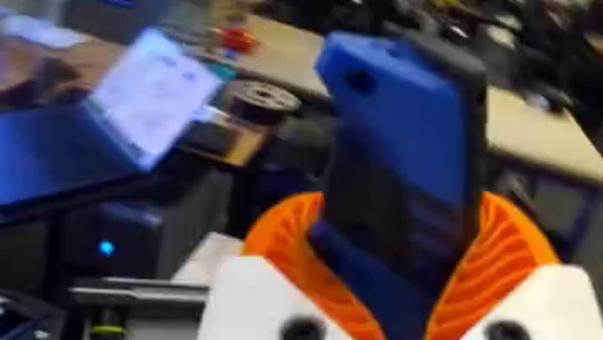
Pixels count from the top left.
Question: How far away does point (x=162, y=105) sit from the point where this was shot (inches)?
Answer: 46 in or so.

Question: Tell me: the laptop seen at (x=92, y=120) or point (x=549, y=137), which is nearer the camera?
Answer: Pretty sure it's the laptop seen at (x=92, y=120).

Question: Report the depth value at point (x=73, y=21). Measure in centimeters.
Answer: Depth: 228 cm.

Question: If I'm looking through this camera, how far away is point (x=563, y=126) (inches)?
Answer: That's 104 in.

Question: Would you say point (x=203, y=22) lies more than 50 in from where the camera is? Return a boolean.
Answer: True

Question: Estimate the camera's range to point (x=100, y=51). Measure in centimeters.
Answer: Depth: 203 cm.

